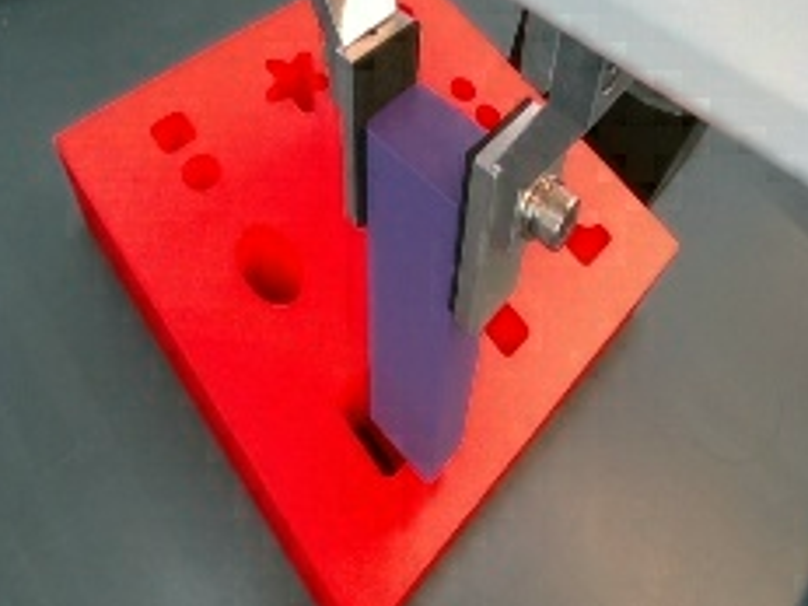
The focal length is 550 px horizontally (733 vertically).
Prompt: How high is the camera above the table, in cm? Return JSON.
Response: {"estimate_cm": 25.5}

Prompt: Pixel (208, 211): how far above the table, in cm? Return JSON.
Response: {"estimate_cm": 4.9}

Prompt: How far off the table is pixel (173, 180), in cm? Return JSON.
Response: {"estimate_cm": 4.9}

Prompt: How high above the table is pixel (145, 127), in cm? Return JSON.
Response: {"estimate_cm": 4.9}

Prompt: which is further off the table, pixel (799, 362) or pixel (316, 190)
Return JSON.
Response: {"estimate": "pixel (316, 190)"}

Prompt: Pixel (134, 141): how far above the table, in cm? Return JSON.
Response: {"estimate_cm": 4.9}

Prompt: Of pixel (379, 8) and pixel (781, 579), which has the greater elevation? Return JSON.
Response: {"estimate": "pixel (379, 8)"}

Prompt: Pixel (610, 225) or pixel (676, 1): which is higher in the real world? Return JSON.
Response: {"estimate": "pixel (676, 1)"}

